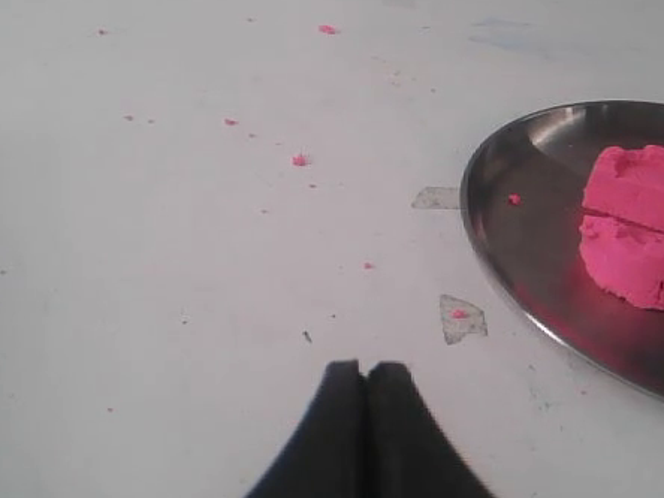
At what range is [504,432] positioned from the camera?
0.966ft

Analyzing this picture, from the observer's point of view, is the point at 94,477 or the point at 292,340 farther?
the point at 292,340

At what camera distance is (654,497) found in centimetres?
27.0

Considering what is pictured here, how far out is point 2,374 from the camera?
0.314 m

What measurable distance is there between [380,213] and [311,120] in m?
0.106

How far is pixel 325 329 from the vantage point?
1.091 ft

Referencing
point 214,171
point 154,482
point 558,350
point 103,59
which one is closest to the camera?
point 154,482

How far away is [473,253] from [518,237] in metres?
0.028

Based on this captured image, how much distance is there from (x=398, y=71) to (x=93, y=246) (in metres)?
0.264

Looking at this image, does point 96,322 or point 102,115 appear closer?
point 96,322

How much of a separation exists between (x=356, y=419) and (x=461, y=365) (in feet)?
0.759

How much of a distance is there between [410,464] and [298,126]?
396mm

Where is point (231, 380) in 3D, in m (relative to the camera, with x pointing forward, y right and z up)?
(0.311, -0.042, -0.055)

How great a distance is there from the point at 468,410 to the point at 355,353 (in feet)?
0.176

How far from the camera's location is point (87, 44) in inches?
21.57

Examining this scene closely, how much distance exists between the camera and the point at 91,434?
290mm

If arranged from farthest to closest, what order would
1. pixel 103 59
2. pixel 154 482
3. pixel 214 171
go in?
pixel 103 59, pixel 214 171, pixel 154 482

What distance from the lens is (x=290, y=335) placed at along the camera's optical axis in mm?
330

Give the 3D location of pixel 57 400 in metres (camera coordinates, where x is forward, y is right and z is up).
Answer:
(0.304, -0.110, -0.060)

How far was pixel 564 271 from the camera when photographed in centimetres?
36.1

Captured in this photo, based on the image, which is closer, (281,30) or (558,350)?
(558,350)

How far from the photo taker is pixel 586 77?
0.525 meters

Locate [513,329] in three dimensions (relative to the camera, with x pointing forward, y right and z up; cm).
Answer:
(33.5, 8.3, -3.7)
